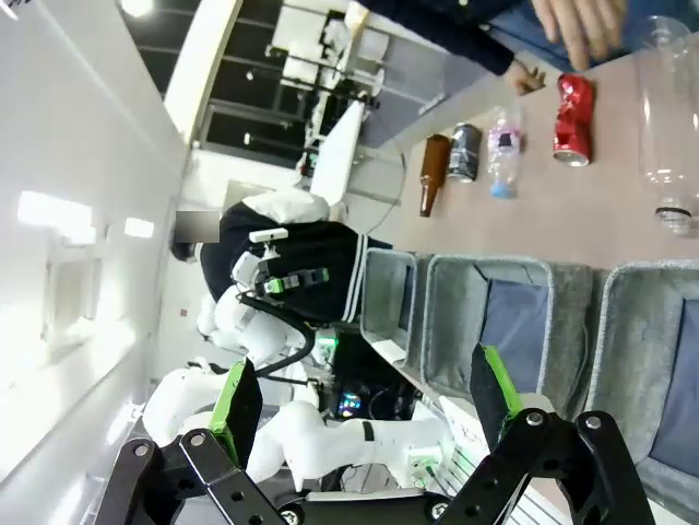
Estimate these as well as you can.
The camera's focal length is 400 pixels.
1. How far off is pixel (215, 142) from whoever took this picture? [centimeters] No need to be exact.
558 cm
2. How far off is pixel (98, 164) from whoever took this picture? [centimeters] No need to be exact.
275 cm
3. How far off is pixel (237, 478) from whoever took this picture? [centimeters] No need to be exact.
8 cm
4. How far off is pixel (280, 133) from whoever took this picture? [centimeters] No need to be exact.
571 cm
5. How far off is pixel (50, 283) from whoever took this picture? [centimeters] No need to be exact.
228 cm
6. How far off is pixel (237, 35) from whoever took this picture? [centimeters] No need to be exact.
464 cm
